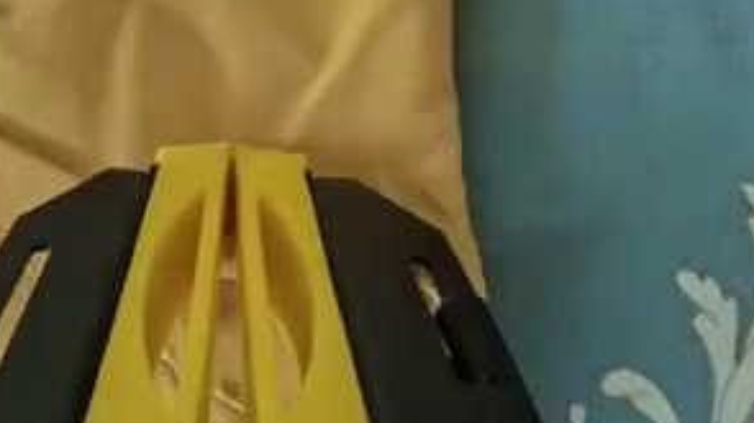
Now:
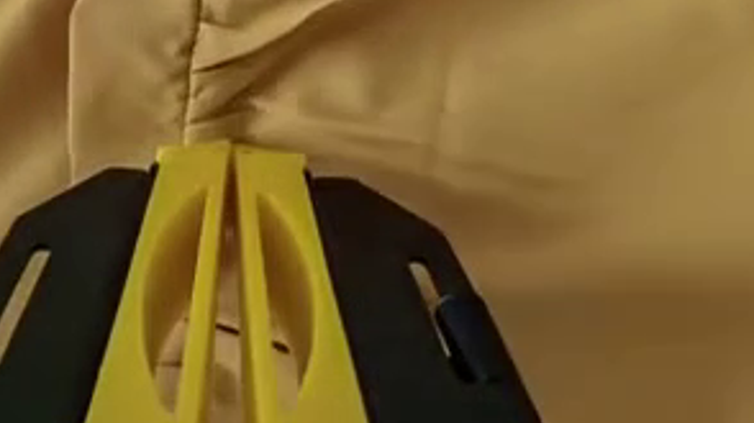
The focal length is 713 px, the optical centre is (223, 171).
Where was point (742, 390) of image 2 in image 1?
out of view
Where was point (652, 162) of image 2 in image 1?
out of view
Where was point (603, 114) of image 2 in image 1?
out of view
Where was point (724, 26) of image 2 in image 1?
out of view
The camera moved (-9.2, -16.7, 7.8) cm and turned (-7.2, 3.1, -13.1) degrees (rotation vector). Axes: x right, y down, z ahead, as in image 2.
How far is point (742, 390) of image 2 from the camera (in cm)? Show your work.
Match in image 1: out of view, so can't triangulate
Estimated depth ≈ 14.3 cm
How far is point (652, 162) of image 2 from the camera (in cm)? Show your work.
Match in image 1: out of view, so can't triangulate
Estimated depth ≈ 16.5 cm
